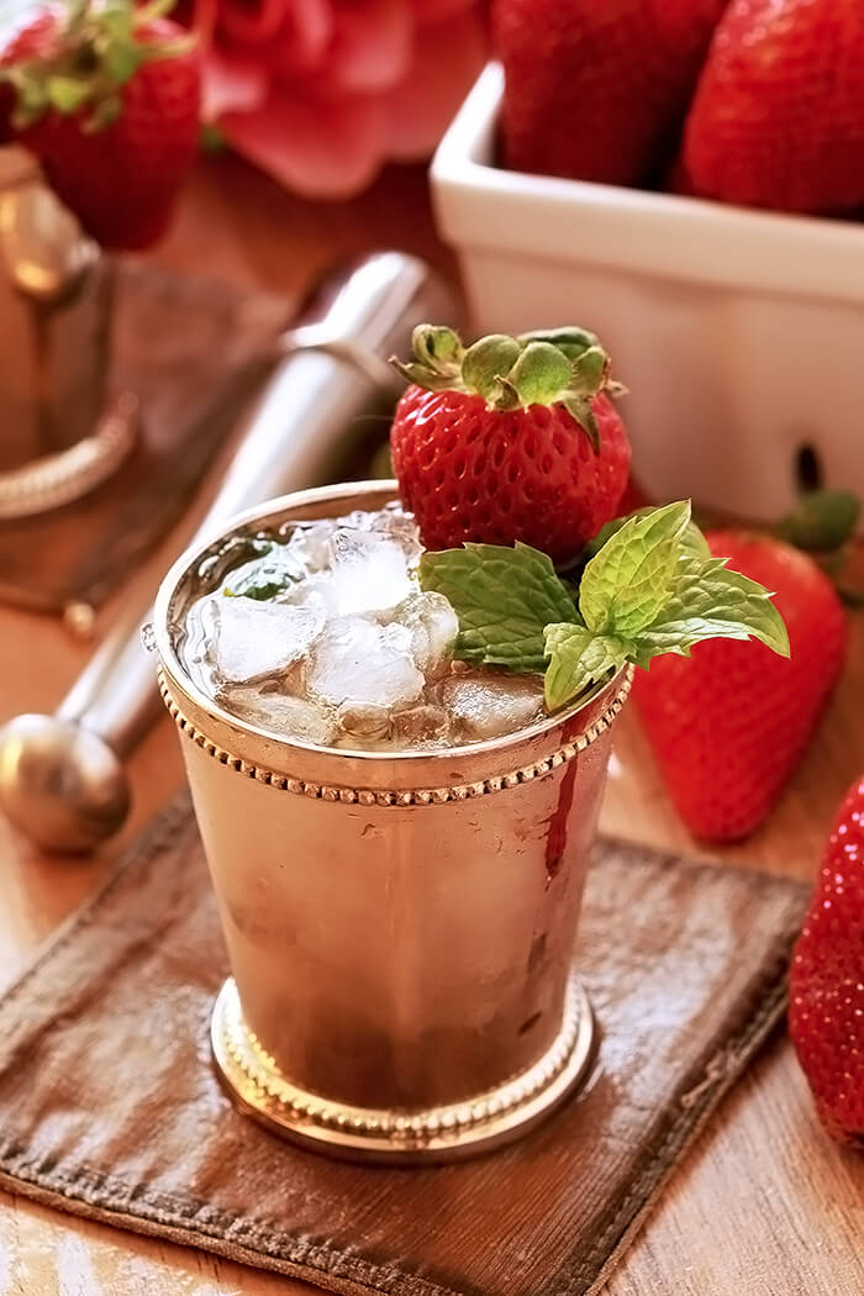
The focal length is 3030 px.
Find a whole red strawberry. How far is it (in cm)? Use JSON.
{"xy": [744, 695], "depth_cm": 58.1}
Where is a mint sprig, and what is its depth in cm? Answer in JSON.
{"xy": [606, 604], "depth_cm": 47.1}
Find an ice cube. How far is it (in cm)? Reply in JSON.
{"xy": [261, 636], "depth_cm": 48.4}
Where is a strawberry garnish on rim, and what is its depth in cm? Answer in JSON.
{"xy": [509, 438], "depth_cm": 47.3}
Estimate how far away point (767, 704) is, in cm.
58.3
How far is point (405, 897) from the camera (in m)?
0.483
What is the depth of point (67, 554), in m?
0.662
